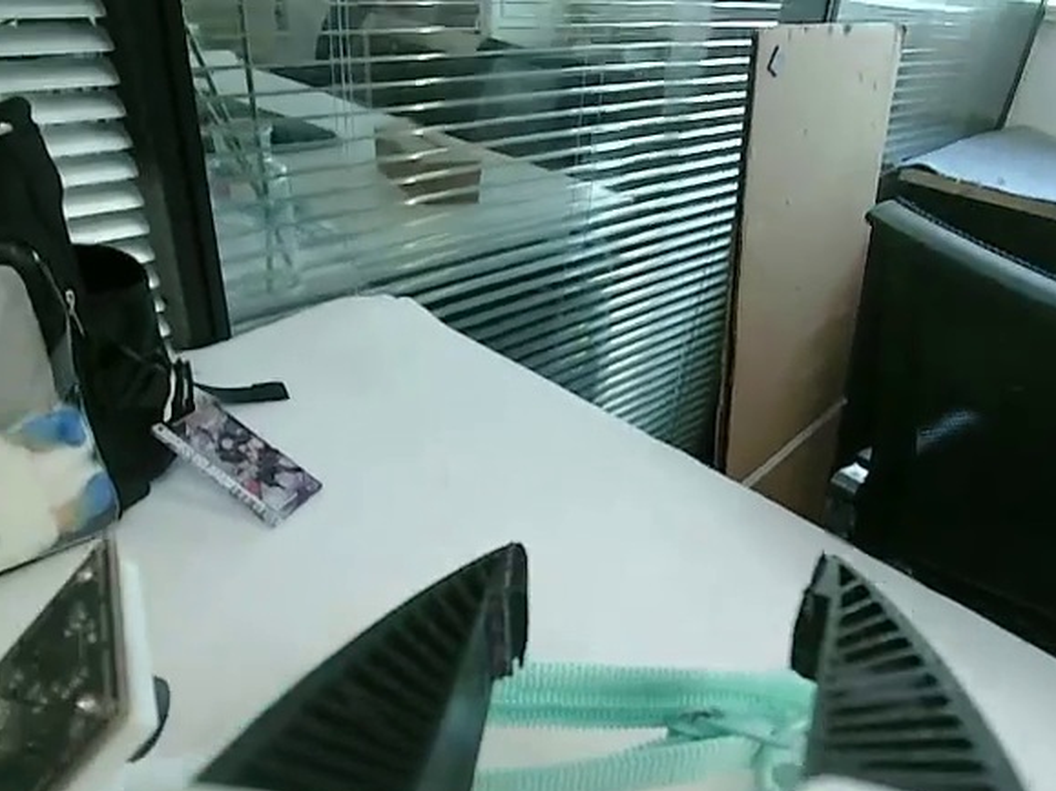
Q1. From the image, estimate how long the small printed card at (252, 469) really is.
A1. 9.1 cm.

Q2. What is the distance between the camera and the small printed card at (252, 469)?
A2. 52.9 cm.

